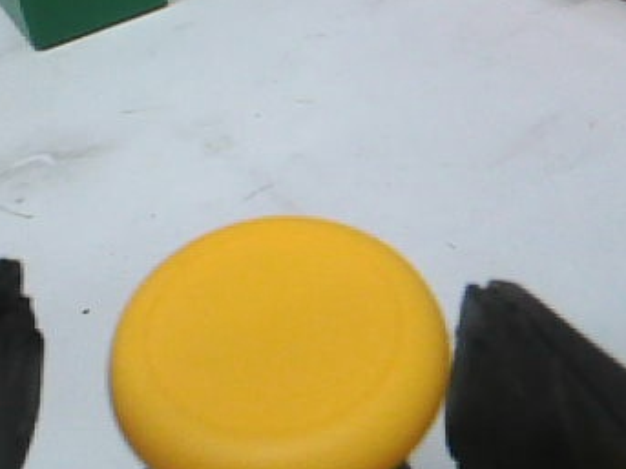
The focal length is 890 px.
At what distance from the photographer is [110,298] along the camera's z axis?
20.6cm

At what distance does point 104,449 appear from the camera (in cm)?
17.9

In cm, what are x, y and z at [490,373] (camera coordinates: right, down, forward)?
(2.0, 1.5, 10.4)

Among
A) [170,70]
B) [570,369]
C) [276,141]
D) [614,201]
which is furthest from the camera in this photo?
[170,70]

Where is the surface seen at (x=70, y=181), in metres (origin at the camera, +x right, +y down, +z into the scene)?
(-0.065, -0.014, 0.236)

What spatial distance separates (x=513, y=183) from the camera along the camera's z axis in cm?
22.6

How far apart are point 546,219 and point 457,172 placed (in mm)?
26

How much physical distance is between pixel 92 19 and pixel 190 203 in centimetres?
9.4

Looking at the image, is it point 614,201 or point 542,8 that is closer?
point 614,201

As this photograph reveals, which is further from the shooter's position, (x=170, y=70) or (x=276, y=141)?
(x=170, y=70)

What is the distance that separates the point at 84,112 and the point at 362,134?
0.082 metres

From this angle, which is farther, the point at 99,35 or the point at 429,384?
the point at 99,35

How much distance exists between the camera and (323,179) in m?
0.231

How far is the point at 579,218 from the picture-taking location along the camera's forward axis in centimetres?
21.6

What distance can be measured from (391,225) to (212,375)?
0.124m

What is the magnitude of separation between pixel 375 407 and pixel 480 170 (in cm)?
14.3

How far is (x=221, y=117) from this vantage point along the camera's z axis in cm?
25.3

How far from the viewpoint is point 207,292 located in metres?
0.107

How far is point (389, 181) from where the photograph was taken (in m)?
0.229

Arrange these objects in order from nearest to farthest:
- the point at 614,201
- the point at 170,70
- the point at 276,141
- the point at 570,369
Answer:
the point at 570,369 < the point at 614,201 < the point at 276,141 < the point at 170,70

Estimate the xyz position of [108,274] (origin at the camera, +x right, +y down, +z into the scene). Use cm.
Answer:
(-4.8, 0.9, 21.1)

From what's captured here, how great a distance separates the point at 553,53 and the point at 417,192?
0.072 metres

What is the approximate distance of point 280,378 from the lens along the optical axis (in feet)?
0.324
